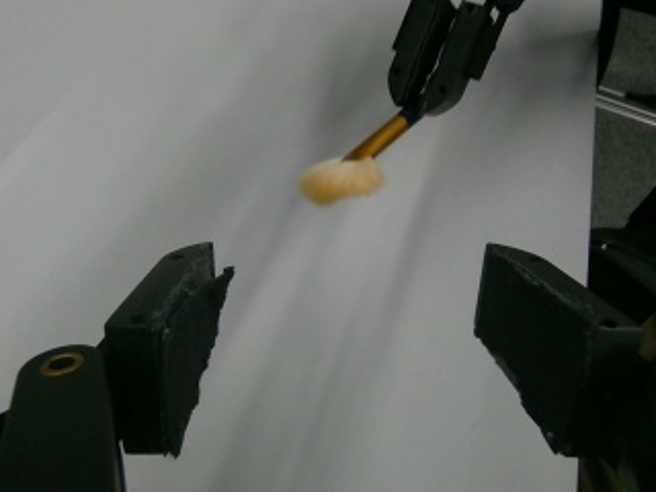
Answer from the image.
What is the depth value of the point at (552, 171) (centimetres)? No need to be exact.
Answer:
Looks like 26 centimetres.
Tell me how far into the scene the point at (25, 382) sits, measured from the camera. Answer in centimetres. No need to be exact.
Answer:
It's roughly 6 centimetres from the lens.
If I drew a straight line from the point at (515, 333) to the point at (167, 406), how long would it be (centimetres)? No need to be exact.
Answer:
I'd say 6 centimetres.
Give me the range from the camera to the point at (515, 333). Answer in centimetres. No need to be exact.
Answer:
The point at (515, 333) sits about 9 centimetres away.
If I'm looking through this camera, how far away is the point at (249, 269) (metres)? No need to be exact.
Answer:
Roughly 0.21 metres.
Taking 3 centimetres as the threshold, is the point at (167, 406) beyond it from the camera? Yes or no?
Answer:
Yes.
